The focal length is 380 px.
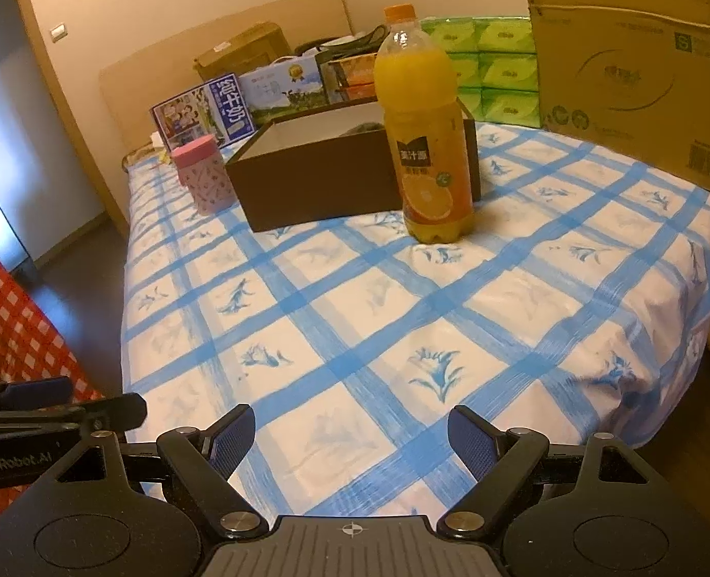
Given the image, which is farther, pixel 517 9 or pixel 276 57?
pixel 276 57

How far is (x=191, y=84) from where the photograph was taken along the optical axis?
5.079ft

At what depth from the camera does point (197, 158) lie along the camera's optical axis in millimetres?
614

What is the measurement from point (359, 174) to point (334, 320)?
8.48 inches

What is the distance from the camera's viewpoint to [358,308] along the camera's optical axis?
381 mm

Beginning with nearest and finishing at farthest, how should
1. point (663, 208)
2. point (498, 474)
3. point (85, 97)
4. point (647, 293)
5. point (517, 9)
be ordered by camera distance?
point (498, 474), point (647, 293), point (663, 208), point (517, 9), point (85, 97)

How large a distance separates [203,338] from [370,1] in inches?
76.37

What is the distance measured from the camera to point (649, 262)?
324mm

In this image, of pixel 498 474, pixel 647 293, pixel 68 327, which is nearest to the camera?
pixel 498 474

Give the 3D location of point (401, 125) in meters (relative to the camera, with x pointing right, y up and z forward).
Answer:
(0.047, 0.169, 0.371)

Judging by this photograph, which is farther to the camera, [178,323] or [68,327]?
[68,327]

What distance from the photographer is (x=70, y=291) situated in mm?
1942

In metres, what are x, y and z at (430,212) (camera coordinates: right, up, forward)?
(0.085, 0.086, 0.420)

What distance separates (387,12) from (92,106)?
1807 mm

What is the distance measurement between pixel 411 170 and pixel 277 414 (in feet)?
0.917

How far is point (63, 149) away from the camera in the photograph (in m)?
2.104

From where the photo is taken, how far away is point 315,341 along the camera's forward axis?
35.9cm

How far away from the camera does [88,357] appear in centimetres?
138.7

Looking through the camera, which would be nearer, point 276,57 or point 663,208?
point 663,208

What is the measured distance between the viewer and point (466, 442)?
111mm

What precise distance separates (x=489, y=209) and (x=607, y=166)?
0.855 feet

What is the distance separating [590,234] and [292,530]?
18.04 inches

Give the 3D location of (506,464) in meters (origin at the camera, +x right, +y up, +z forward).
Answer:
(0.033, -0.038, 0.073)
